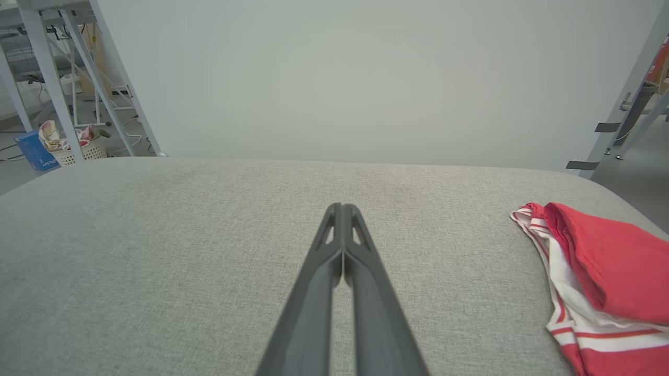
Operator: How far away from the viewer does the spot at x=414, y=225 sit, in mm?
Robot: 303
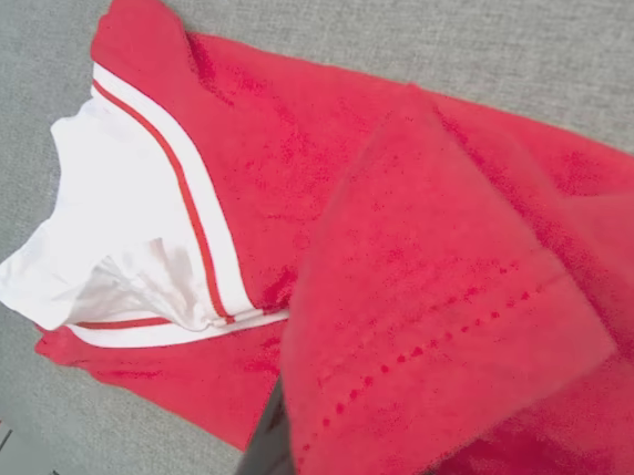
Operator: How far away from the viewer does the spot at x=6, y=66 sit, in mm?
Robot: 347
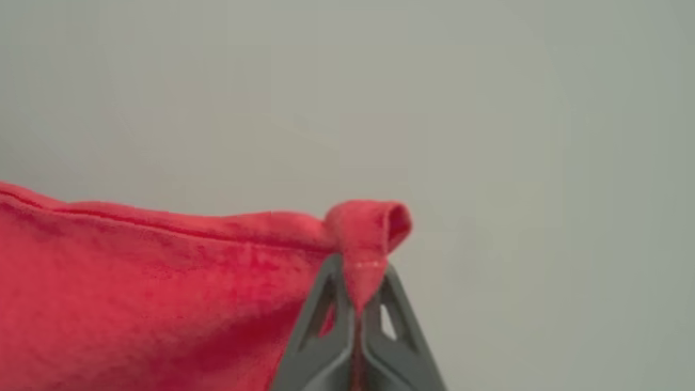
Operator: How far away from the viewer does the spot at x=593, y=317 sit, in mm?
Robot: 340
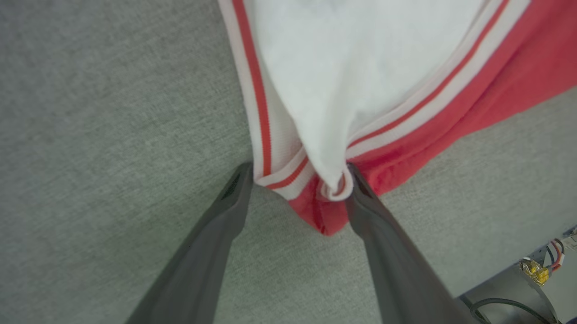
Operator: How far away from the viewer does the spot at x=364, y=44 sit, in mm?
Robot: 75
